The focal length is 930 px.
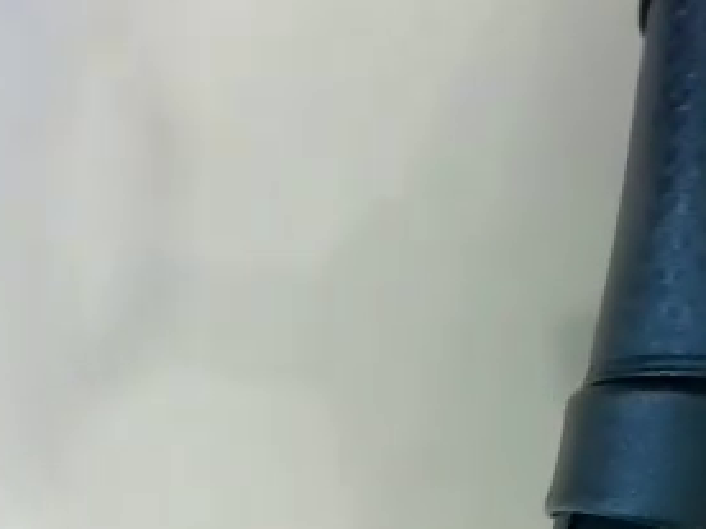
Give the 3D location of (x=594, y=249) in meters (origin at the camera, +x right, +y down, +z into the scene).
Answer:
(0.059, -0.004, 0.224)

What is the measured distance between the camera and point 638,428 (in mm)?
143

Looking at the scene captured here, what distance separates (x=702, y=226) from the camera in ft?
0.479

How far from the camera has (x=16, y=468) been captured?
0.386 m

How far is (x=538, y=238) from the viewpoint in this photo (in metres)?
0.231

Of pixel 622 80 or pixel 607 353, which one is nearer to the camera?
pixel 607 353

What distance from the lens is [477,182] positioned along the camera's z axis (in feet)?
0.771

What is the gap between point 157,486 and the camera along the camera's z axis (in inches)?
13.35

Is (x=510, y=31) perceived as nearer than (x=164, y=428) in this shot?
Yes

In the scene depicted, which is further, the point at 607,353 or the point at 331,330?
the point at 331,330

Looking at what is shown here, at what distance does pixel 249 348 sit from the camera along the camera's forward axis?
292mm

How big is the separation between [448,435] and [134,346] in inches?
4.74

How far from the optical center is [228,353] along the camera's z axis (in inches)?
11.72

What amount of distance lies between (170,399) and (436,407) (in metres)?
0.105

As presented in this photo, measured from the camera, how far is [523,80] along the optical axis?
0.220m

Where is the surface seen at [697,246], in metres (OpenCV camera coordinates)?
(0.056, -0.004, 0.146)

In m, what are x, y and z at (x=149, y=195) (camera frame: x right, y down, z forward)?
(-0.065, -0.023, 0.293)

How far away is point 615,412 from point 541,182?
0.090 meters

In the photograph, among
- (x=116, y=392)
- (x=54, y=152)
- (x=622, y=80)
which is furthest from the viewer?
(x=116, y=392)

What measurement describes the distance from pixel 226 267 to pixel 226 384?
0.136ft

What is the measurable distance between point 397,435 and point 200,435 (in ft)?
0.263

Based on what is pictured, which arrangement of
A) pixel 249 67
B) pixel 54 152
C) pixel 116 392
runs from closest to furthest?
pixel 249 67, pixel 54 152, pixel 116 392

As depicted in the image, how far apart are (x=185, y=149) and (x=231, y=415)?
0.292 ft
